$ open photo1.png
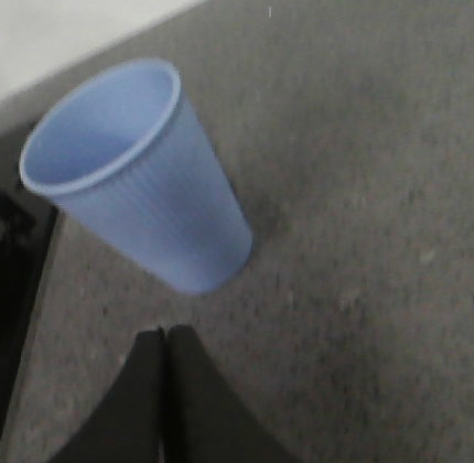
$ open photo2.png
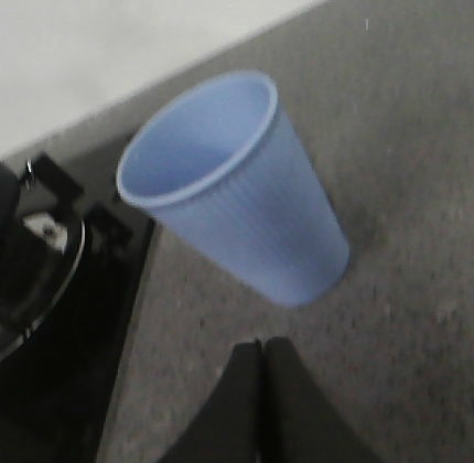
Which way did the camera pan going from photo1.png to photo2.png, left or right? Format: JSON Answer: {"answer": "left"}
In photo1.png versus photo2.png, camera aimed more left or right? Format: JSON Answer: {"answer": "right"}
